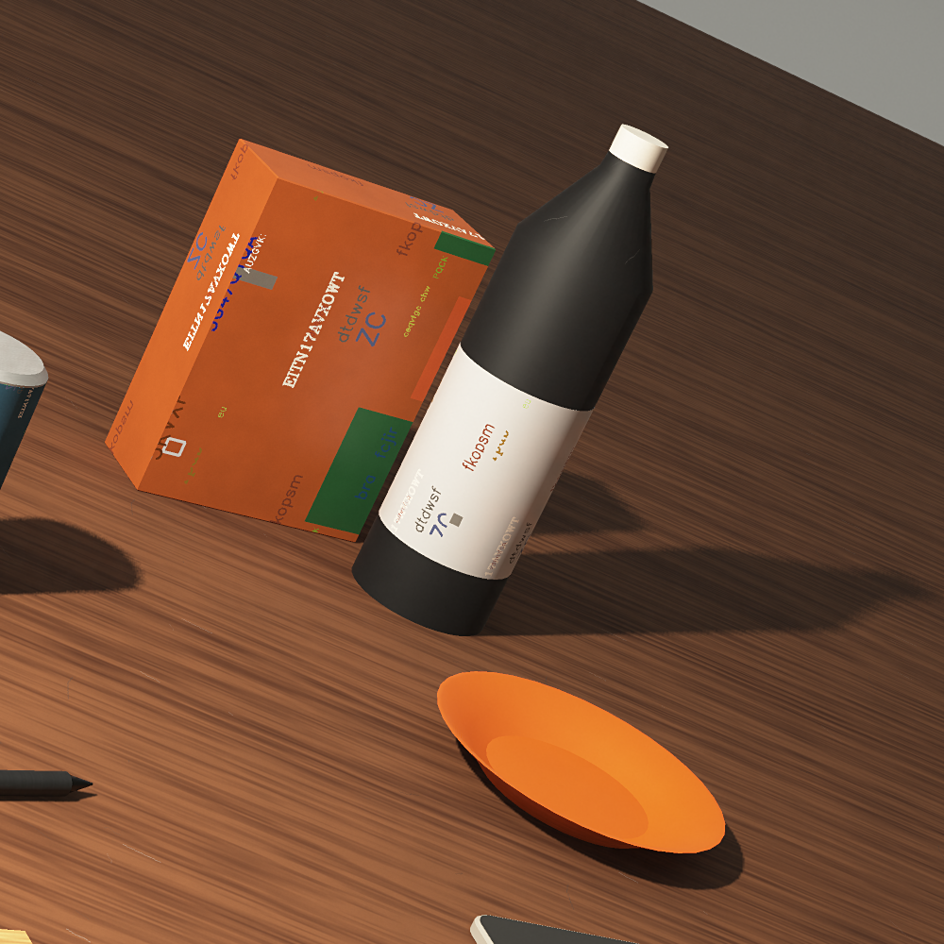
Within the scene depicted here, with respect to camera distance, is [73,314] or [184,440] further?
[73,314]

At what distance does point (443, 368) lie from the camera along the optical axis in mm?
2055

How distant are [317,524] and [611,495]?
425mm

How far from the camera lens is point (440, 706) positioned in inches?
52.94

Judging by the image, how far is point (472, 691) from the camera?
1398 mm

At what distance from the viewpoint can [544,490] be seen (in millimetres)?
1498

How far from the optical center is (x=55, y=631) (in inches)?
50.00

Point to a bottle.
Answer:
(516, 396)

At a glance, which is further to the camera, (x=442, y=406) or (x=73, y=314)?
(x=73, y=314)

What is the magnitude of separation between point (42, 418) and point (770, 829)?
0.497 metres

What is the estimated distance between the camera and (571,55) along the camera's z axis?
4.223 metres

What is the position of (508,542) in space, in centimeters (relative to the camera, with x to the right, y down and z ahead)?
(2.1, 4.1, 150.1)

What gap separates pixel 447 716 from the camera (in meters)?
1.341

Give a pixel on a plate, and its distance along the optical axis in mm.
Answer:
(579, 766), 1405 mm

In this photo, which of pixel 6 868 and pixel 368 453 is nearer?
pixel 6 868

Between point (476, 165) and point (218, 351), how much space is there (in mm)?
1489

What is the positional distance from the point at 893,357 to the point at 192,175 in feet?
3.472

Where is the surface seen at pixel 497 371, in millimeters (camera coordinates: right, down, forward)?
(14, -58, 1463)

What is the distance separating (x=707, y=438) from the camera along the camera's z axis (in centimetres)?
223.8
